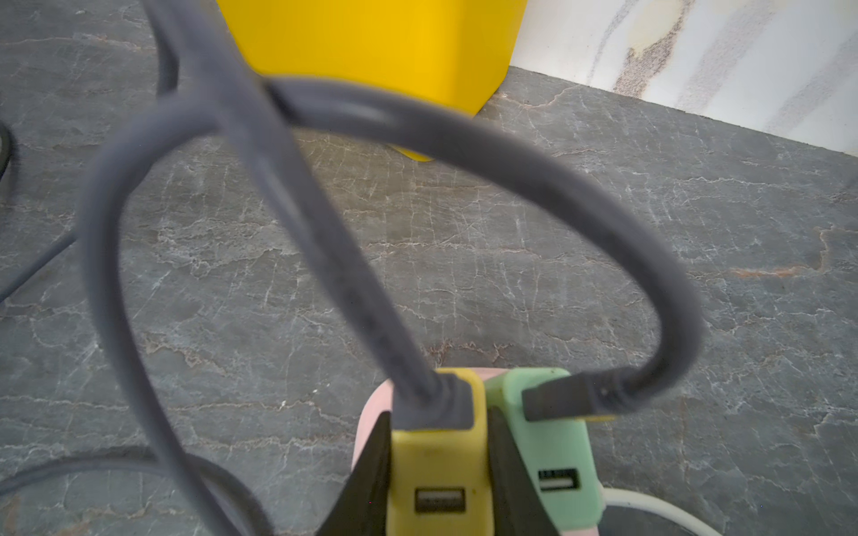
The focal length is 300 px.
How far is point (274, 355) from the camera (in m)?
0.161
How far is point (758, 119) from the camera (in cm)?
31.6
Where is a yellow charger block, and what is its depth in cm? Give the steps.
Pixel: (439, 496)
Edge pixels: (391, 452), (487, 452)
Apparent size = 487 − 391 = 96 px
True size ≈ 2.4 cm
Distance = focal length × true size / apparent size = 300 × 2.4 / 96 = 7.5 cm
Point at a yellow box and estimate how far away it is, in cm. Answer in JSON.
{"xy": [427, 49], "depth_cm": 16.2}
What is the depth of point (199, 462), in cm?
13.8
